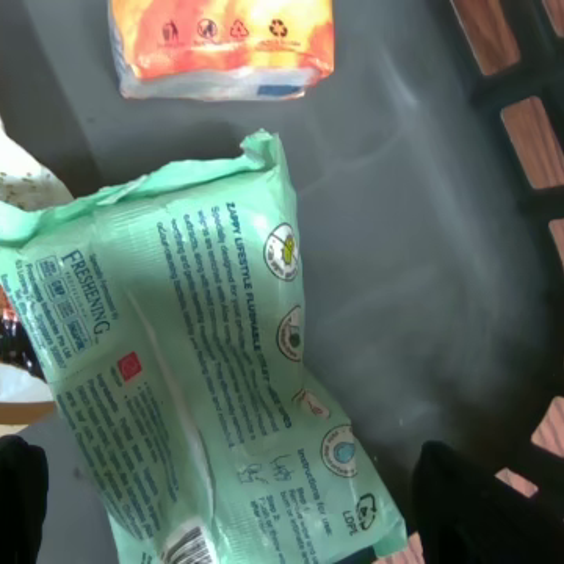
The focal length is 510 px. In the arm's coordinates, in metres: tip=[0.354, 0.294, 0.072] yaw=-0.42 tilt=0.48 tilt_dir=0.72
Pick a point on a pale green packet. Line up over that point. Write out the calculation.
Pale green packet: pixel (146, 273)
Spot straight below the gripper: (186, 394)
Error right in the picture: about -0.014 m
Error up in the picture: about 0.036 m
Picture right, in the arm's axes = (cos(yaw), sin(yaw)) = (cos(-0.42), sin(-0.42)) = (0.913, -0.408)
Picture up, in the arm's axes = (-sin(yaw), cos(yaw)) = (0.408, 0.913)
Move = error right * picture right + error up * picture up = -0.014 * (0.913, -0.408) + 0.036 * (0.408, 0.913) = (0.002, 0.039) m
New position = tip + move = (0.354, 0.294) + (0.002, 0.039) = (0.356, 0.333) m
Distance to move = sqrt(0.002^2 + 0.039^2) = 0.039 m
Lined up before moving (within 0.02 m)? 0.039 >= 0.02, so no
